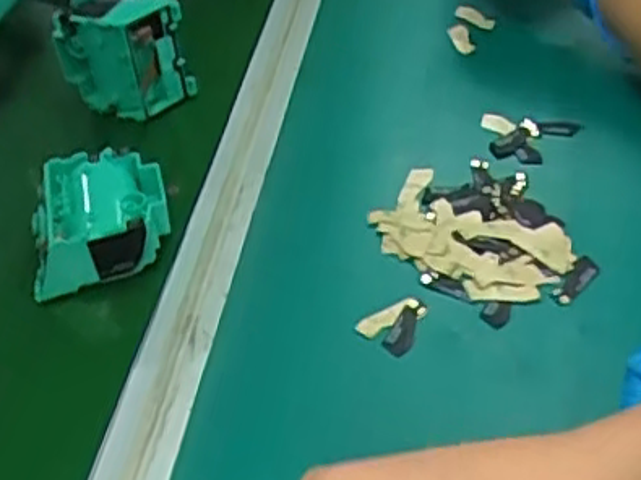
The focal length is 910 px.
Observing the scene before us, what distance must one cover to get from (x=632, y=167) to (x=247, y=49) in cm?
27.4

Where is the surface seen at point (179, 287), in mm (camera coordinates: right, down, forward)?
(-77, 26, 496)

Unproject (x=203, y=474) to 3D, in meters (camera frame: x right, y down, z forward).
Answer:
(-0.052, 0.105, 0.406)

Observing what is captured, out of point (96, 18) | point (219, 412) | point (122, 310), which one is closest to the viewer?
point (219, 412)

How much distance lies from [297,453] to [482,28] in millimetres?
343

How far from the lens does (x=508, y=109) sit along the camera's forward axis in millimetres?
570

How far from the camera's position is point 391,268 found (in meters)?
0.486

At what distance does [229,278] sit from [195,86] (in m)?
0.165

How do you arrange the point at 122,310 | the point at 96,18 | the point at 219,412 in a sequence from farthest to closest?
the point at 96,18
the point at 122,310
the point at 219,412

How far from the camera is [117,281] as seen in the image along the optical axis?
0.505 metres

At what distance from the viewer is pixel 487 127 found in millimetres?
562

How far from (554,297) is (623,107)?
0.148 meters

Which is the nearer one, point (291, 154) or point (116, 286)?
point (116, 286)

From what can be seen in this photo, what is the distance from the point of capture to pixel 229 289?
1.610 feet

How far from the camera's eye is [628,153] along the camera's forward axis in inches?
20.55

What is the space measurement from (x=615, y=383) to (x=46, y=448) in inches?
10.87

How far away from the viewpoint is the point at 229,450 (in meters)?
0.415

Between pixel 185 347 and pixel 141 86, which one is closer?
pixel 185 347

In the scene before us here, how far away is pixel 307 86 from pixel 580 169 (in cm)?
19.2

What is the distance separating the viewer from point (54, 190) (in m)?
0.502

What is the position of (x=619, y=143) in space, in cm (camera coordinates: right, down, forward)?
(17.4, -5.6, 52.6)

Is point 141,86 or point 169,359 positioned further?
point 141,86

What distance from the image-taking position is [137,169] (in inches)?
20.28
